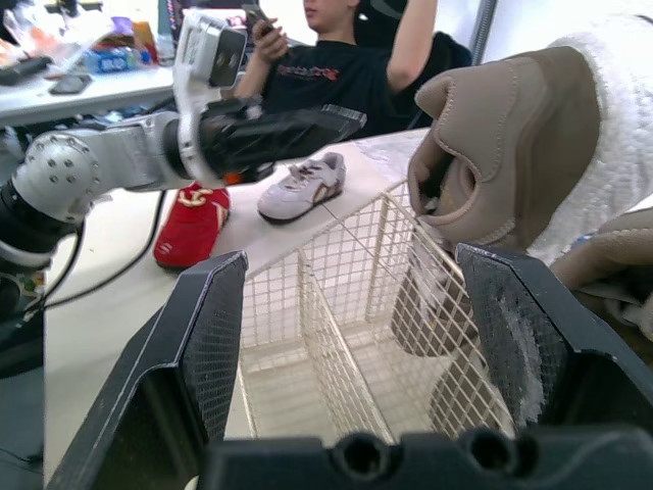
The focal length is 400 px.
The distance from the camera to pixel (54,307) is 0.431 meters.
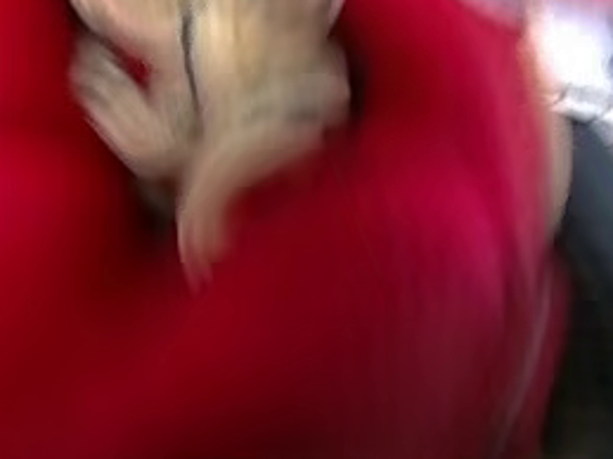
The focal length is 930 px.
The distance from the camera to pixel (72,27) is 0.063 meters.
